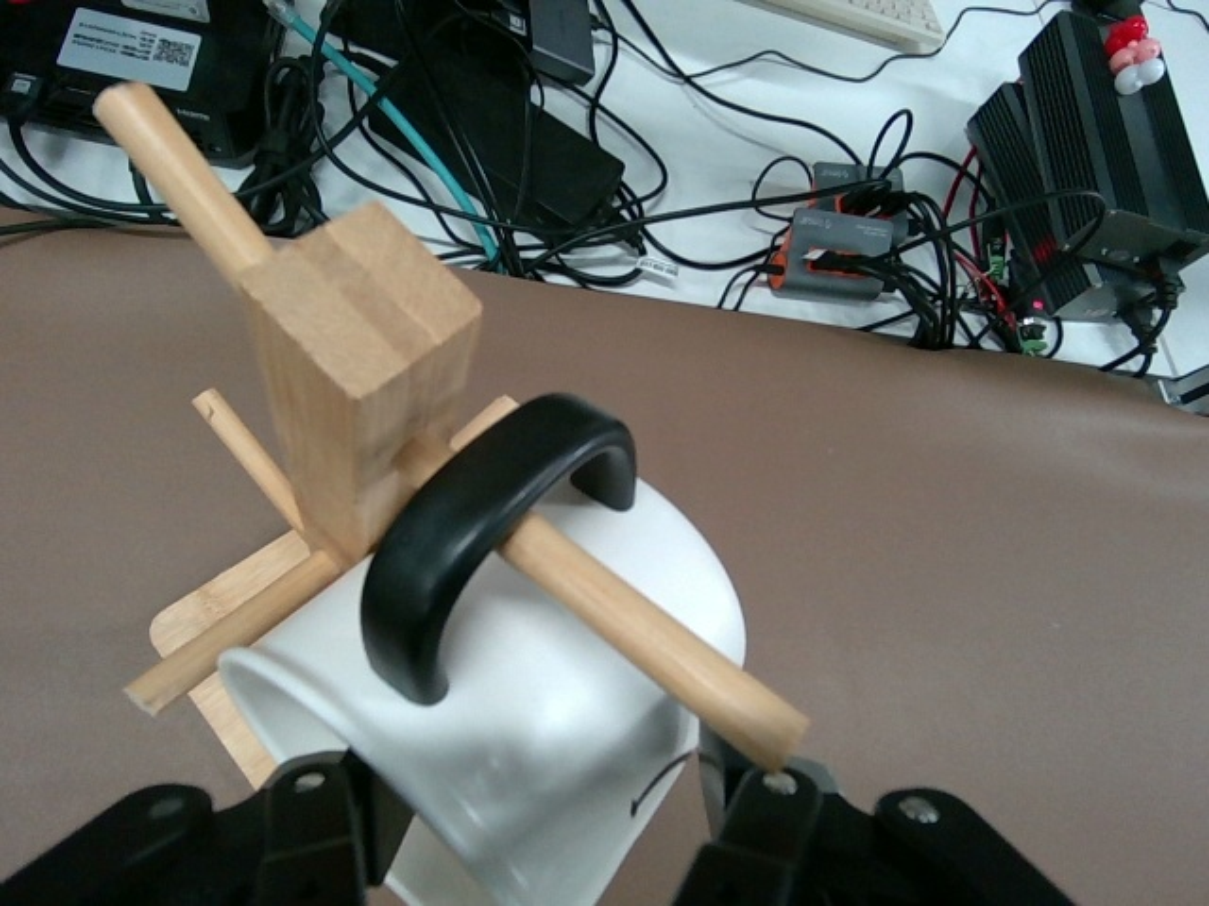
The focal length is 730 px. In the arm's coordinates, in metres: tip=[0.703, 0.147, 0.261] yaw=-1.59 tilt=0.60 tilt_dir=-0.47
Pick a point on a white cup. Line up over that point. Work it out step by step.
White cup: at (548, 754)
Spot straight below the gripper: (564, 737)
Offset right in the picture ≈ -0.011 m
Offset up in the picture ≈ -0.005 m
Picture right, in the arm's axes = (cos(yaw), sin(yaw)) = (cos(-1.59), sin(-1.59)) = (-0.019, -1.000)
Picture up, in the arm's axes = (-sin(yaw), cos(yaw)) = (1.000, -0.019)
Move = offset right * picture right + offset up * picture up = -0.011 * (-0.019, -1.000) + (-0.005) * (1.000, -0.019) = (-0.005, 0.011) m
New position = tip + move = (0.703, 0.147) + (-0.005, 0.011) = (0.698, 0.158) m
Length of the move = sqrt((-0.005)^2 + 0.011^2) = 0.012 m
Lined up before the move (within 0.02 m)? 0.012 < 0.02, so yes
